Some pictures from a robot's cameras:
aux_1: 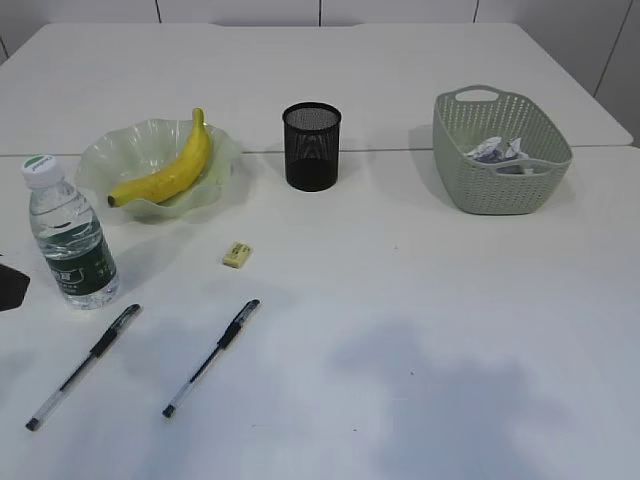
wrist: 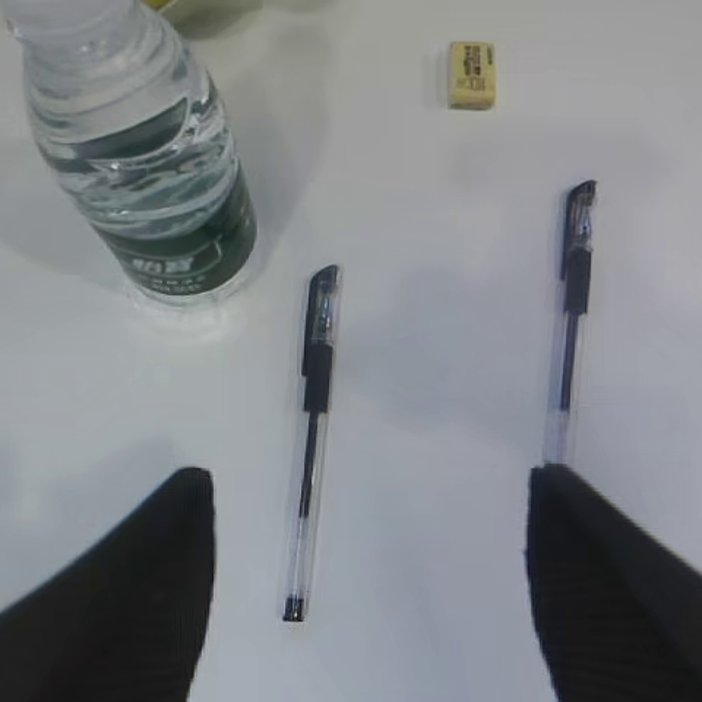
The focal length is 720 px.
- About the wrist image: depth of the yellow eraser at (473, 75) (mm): 357
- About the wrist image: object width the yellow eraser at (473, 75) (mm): 24
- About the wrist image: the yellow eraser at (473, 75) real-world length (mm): 35
